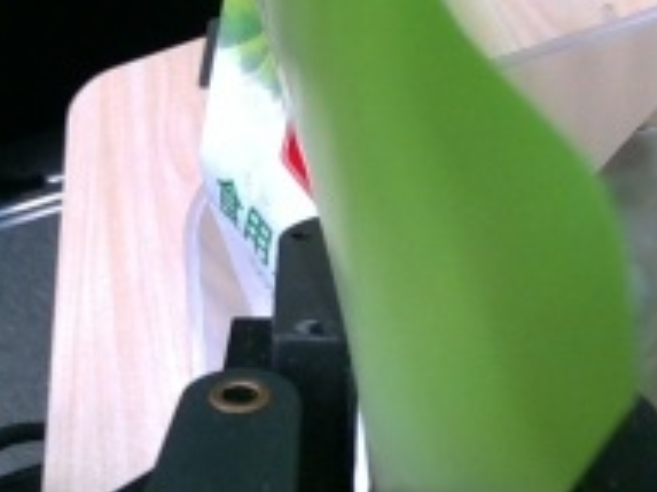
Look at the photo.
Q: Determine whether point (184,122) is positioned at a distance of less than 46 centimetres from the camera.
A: Yes
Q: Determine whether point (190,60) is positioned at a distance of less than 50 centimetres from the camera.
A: Yes
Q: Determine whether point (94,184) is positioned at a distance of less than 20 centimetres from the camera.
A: No
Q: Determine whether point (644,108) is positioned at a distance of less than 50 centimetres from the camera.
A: Yes
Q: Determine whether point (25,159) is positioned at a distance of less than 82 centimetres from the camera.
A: No
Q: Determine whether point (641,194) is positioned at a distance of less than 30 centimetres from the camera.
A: Yes
